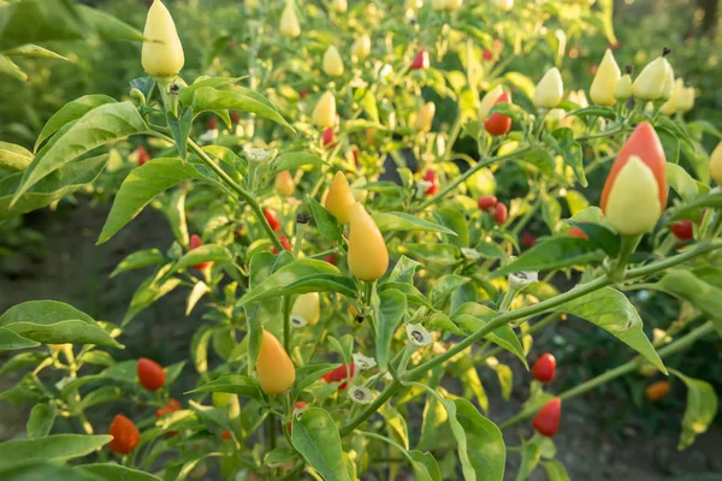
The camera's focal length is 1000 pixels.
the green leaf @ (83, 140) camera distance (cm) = 33
